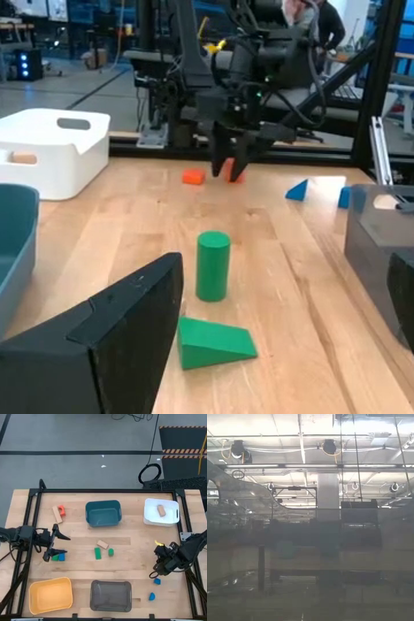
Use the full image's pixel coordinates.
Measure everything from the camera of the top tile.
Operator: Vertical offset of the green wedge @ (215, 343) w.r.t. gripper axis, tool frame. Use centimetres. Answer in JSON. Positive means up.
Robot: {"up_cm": -13.3}
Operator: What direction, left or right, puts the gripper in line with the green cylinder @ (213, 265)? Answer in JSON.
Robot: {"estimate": "left"}
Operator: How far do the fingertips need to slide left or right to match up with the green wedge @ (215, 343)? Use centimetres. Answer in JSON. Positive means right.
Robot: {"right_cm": -3.6}
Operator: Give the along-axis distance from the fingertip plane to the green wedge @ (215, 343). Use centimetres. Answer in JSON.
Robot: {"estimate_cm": 13.2}
